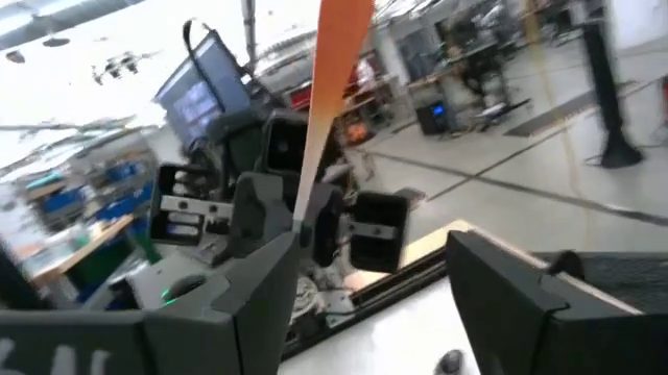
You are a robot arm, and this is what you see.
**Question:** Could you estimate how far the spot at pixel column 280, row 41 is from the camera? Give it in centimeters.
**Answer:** That's 460.3 cm.

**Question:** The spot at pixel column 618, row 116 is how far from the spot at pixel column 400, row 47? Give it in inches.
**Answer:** About 124.4 in apart.

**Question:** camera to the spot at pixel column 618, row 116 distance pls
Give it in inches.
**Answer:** Close to 92.9 in.

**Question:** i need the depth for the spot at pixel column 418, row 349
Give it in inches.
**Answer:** About 20.6 in.

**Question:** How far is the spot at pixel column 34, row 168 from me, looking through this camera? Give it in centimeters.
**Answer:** About 388.5 cm.

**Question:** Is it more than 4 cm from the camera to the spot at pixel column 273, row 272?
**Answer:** yes

